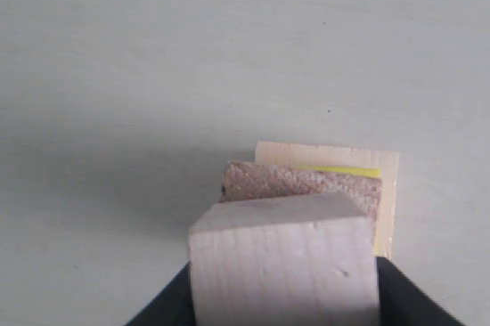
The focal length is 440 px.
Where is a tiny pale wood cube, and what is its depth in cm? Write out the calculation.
Location: (283, 279)
Edges: (194, 307), (378, 294)
Apparent size = √((378 - 194)² + (307 - 294)²) = 184 px
True size ≈ 3.7 cm
Distance from the camera = focal length × true size / apparent size = 440 × 3.7 / 184 = 8.8 cm
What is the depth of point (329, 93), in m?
0.33
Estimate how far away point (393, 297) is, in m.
0.09
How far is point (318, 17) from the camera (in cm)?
32.9
